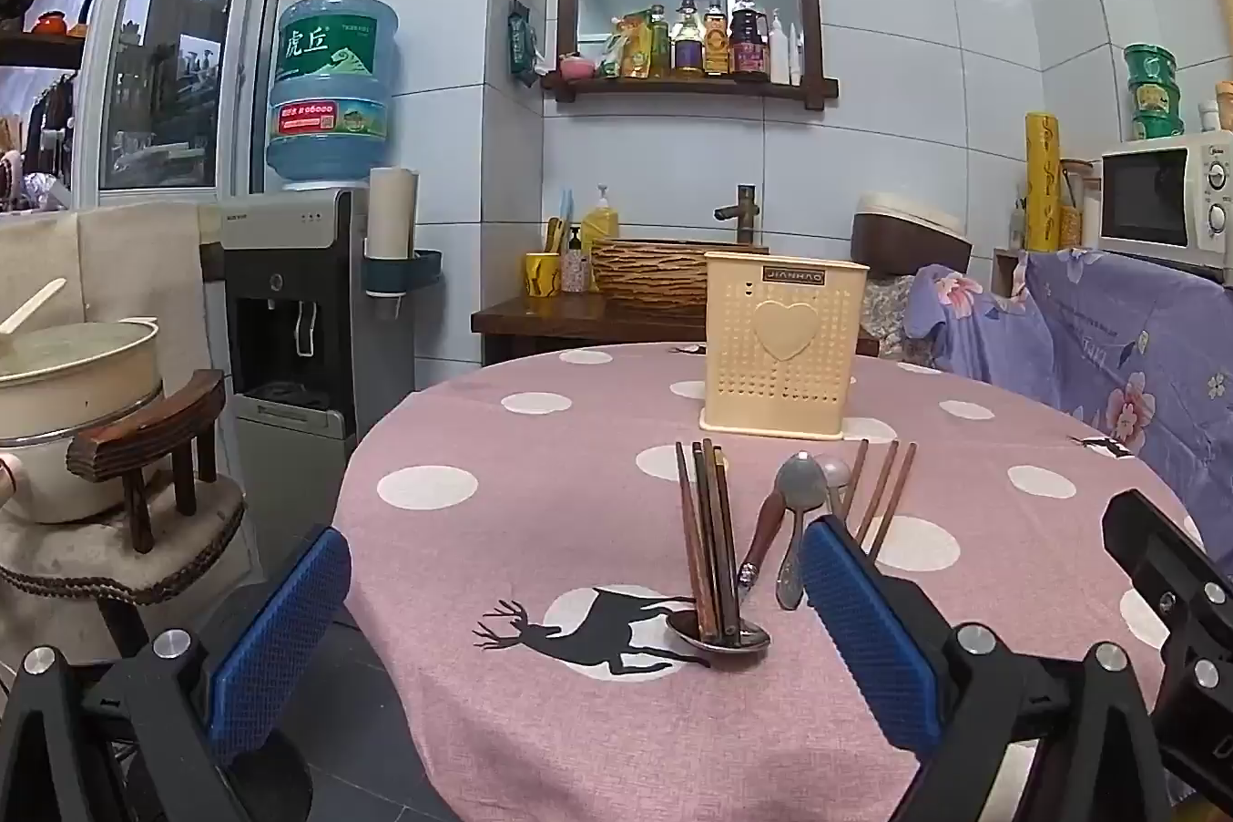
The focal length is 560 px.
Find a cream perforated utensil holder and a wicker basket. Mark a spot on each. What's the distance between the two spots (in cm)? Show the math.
Cream perforated utensil holder: at (783, 318), depth ≈ 44.2 cm
Wicker basket: at (652, 273), depth ≈ 104.0 cm
Offset across the image ≈ 13.6 cm
Depth offset = 104.0 - 44.2 = 59.8 cm
Total distance = sqrt(offset across the image^2 + depth offset^2) = sqrt(13.6^2 + 59.8^2) = 61.3 cm
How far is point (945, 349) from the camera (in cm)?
84.3
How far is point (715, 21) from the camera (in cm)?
118.5
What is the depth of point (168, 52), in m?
0.829
